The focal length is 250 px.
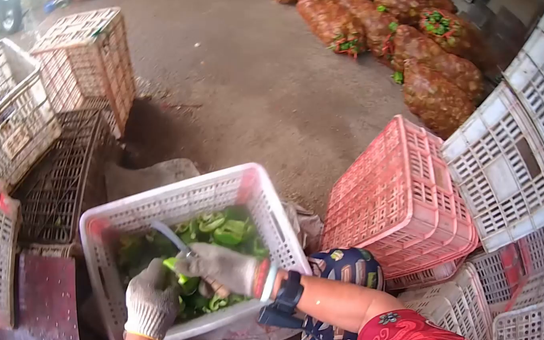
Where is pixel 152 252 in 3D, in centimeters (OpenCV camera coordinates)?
(-38.3, 26.4, 69.0)

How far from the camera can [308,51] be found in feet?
4.99

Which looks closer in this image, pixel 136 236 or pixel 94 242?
pixel 94 242

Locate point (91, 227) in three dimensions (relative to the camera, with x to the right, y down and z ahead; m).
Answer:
(-0.459, 0.144, 0.492)

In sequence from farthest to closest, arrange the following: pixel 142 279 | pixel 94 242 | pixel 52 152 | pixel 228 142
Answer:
pixel 228 142 > pixel 52 152 > pixel 94 242 > pixel 142 279

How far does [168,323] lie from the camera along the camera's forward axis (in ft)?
0.94

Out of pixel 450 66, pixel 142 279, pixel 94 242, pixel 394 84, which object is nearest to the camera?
pixel 142 279

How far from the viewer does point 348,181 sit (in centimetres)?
85.8

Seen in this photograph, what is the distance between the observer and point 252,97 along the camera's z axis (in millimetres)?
1194

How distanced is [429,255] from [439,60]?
1.42 metres

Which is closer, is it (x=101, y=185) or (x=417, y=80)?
(x=101, y=185)

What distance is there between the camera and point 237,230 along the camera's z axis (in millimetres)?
772

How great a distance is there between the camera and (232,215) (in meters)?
0.81

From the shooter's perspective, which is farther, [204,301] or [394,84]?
[394,84]

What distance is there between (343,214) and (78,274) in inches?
32.69

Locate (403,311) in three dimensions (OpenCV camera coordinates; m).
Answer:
(0.187, 0.192, 0.262)

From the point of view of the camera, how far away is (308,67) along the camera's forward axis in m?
1.44

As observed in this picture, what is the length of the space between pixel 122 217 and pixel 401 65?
1.90 metres

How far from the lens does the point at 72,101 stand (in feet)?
2.79

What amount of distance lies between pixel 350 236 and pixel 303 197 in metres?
0.32

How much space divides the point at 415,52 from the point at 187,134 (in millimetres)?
1553

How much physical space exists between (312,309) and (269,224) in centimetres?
36.6

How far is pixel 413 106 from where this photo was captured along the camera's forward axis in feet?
4.75
